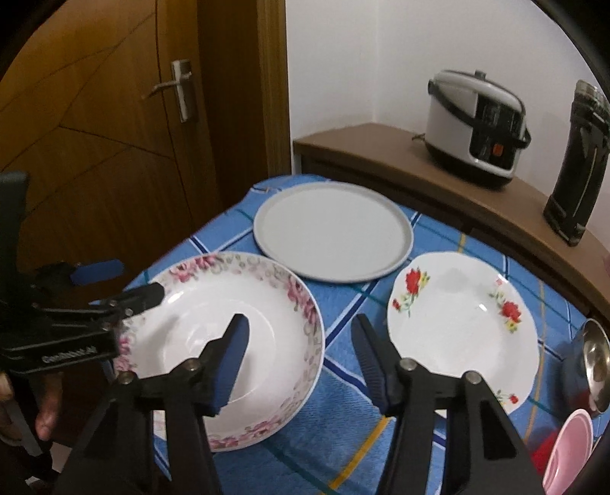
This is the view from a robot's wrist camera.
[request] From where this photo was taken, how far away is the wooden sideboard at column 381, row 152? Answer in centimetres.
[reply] 39.8 centimetres
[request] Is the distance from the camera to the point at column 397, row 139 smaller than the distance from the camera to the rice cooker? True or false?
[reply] False
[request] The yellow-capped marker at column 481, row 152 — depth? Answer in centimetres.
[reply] No yellow-capped marker in this image
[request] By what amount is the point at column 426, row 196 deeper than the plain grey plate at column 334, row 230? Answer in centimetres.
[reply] 4.6 centimetres
